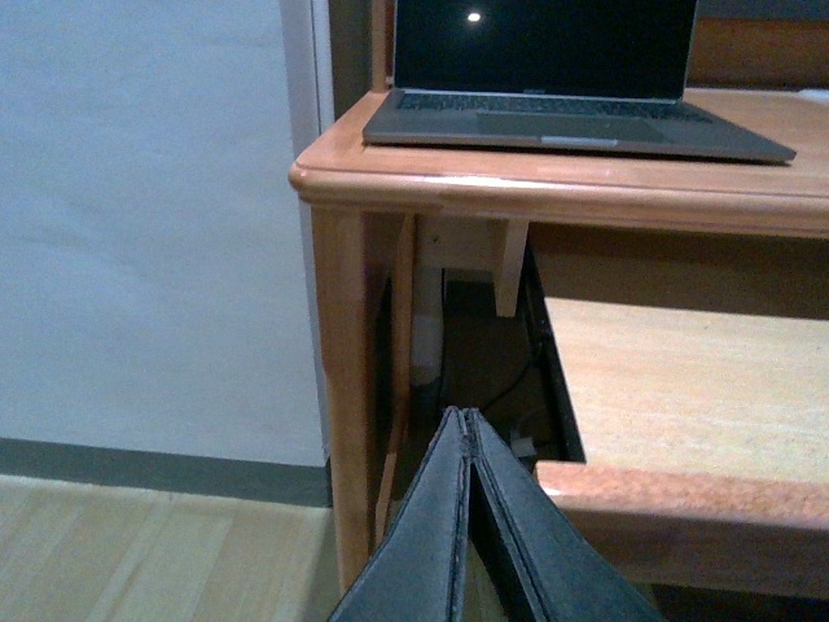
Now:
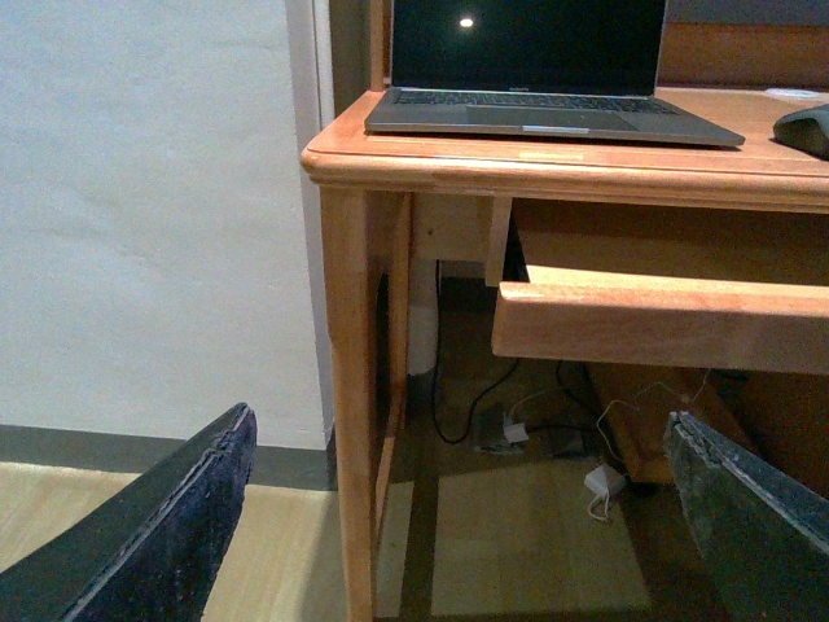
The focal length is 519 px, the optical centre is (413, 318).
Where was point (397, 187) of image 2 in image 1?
[398, 208]
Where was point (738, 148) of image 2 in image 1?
[788, 163]
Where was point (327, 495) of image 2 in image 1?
[326, 512]
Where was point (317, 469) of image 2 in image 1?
[316, 486]
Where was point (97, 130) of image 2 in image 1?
[81, 133]
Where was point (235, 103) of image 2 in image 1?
[226, 104]
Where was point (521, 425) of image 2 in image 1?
[529, 440]
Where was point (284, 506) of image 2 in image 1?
[281, 523]
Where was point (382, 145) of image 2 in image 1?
[382, 160]
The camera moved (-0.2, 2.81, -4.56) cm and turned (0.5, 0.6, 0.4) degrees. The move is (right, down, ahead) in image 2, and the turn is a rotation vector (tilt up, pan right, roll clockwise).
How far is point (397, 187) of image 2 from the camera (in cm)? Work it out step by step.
Same point in image 1: (398, 208)
Lens distortion: small
Without the rotation = (398, 208) rotated by (-0.5, -0.6, -0.4) degrees = (392, 213)
Shift in y = 213 − 187 = 26 px
Pixels from centre = 213 − 318 = -105 px
Depth = (focal length × move down − pixels from centre × move ahead) / shift = (519 × 2.81 − (-105) × (-4.56)) / 26 = (1458.39 − 478.8) / 26 = 979.59 / 26 = 37.7 cm
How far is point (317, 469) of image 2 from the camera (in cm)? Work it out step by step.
Same point in image 1: (316, 486)
Lens distortion: small
Without the rotation = (316, 486) rotated by (-0.5, -0.6, -0.4) degrees = (311, 492)
Shift in y = 492 − 469 = 23 px
Pixels from centre = 492 − 318 = 174 px
Depth = (focal length × move down − pixels from centre × move ahead) / shift = (519 × 2.81 − 174 × (-4.56)) / 23 = (1458.39 − (-793.44)) / 23 = 2251.83 / 23 = 97.9 cm
